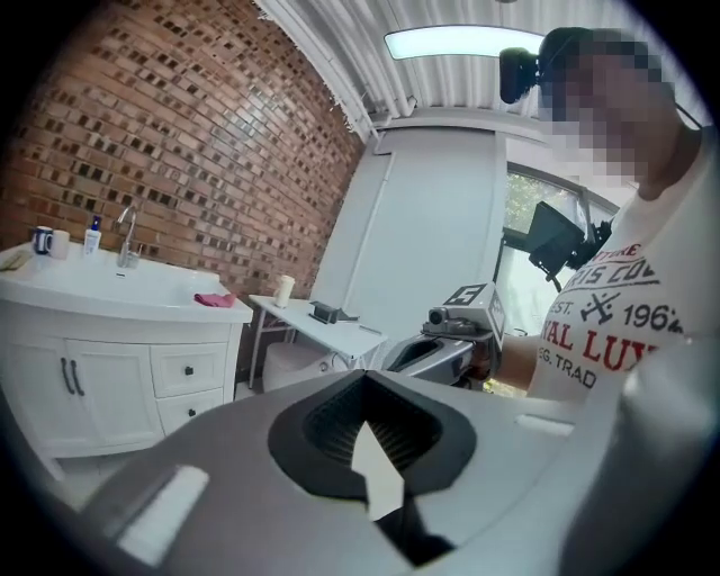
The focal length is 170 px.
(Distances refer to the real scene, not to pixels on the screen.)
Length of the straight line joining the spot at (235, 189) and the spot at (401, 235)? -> About 121.4cm
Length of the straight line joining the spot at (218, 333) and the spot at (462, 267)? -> About 144.4cm
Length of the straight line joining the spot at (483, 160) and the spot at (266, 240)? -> About 193.1cm
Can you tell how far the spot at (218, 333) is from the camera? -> About 52.5cm
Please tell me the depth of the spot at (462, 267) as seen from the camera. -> About 111.8cm
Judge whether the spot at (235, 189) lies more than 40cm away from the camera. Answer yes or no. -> Yes
